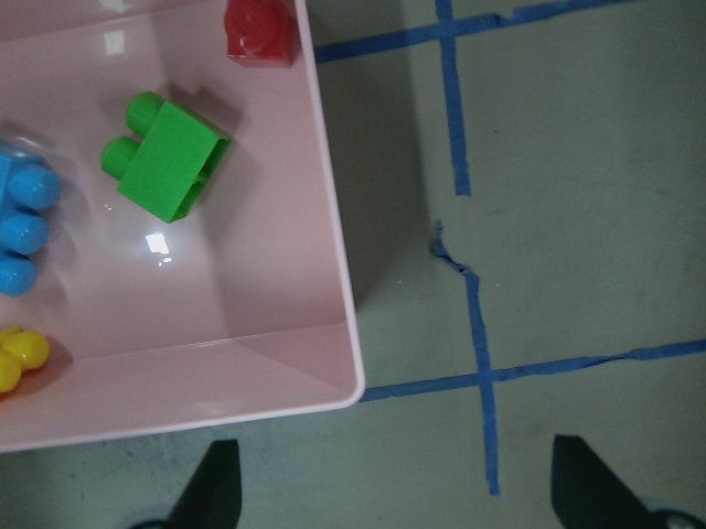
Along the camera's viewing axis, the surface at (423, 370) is 14.7in out.
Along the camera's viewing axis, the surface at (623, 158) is 13.1in out.
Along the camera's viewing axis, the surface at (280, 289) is 14.1in out.
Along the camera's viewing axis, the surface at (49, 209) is 13.6in out.
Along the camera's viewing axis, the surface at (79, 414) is 11.9in out.
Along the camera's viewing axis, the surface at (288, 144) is 13.1in out.
